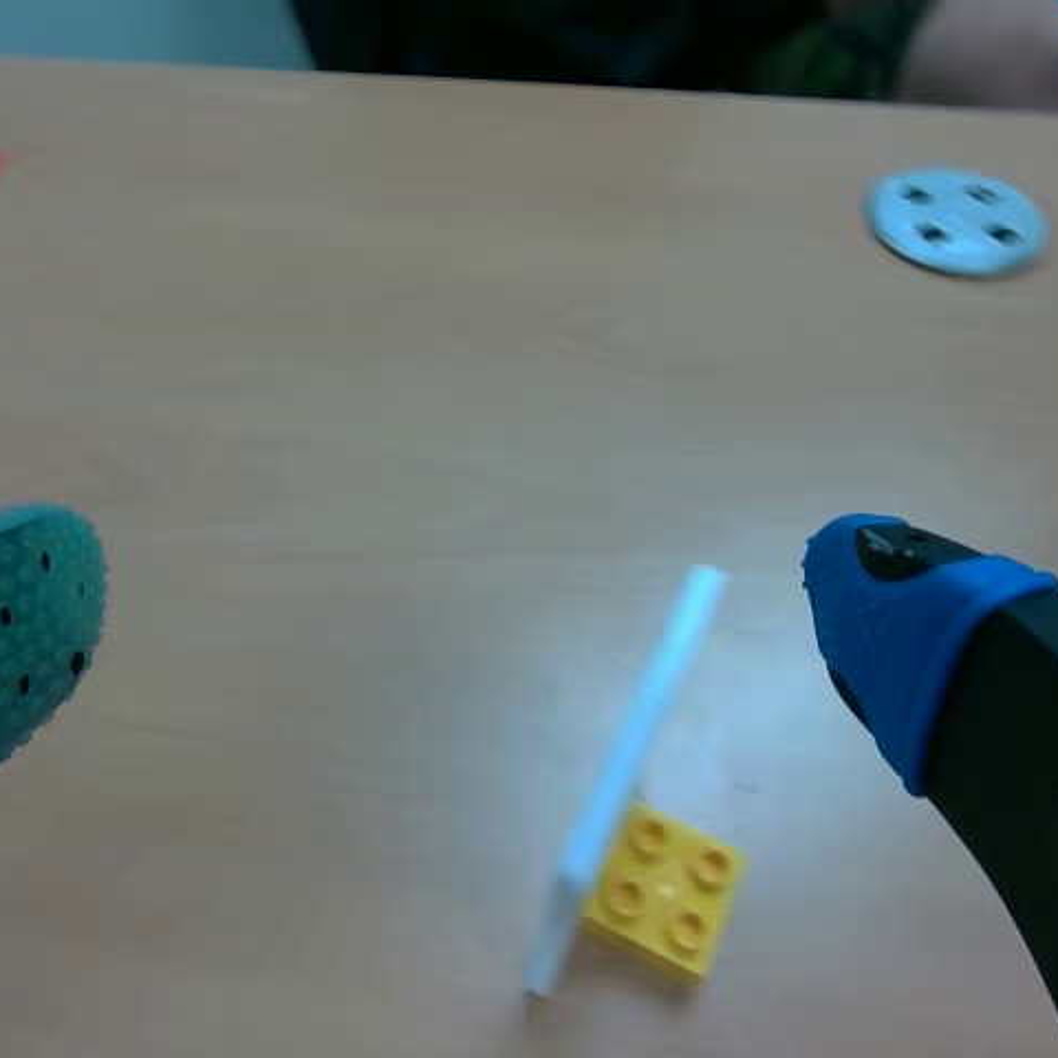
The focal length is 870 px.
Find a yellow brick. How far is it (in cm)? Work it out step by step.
Position in the image: (666, 887)
Endpoints: (637, 958), (696, 832)
Apparent span = √((696 - 637)² + (958 - 832)²) = 139 px
Physical span ≈ 3.5 cm
Depth = focal length × physical span / apparent span = 870 × 3.5 / 139 = 21.9 cm
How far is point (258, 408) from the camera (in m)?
0.336
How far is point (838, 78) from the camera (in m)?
0.616
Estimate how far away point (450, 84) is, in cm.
47.3
